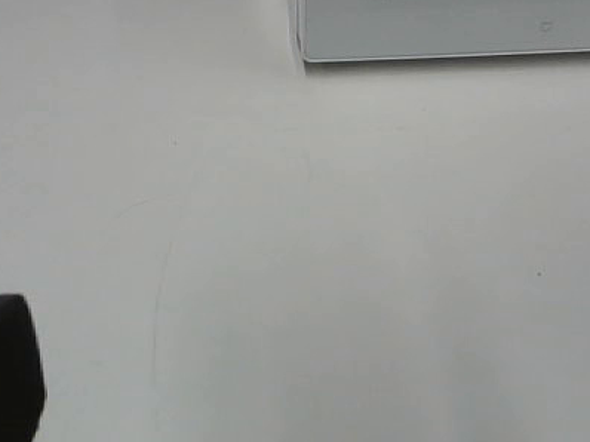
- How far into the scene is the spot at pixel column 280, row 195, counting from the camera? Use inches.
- About 18.7 inches.
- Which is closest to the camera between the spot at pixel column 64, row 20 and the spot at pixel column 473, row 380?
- The spot at pixel column 473, row 380.
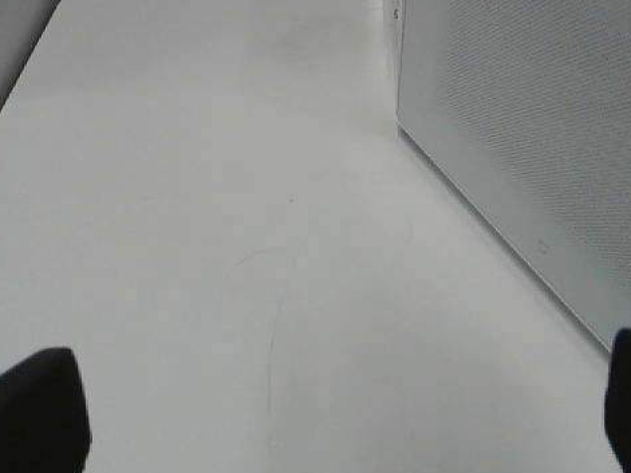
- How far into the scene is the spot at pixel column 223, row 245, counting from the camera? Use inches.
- About 18.3 inches.
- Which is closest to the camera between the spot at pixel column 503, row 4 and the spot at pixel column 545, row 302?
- The spot at pixel column 503, row 4.
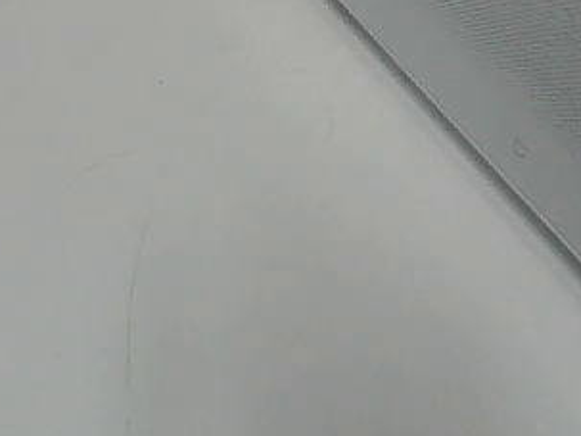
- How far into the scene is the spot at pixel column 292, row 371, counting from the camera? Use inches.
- About 15.2 inches.
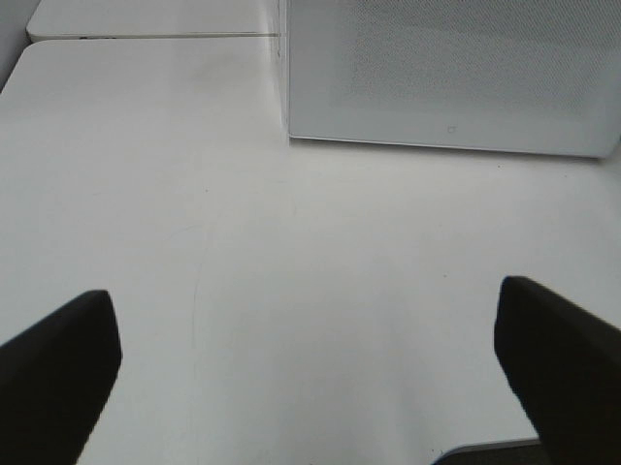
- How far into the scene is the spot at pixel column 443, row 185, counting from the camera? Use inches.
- About 20.4 inches.
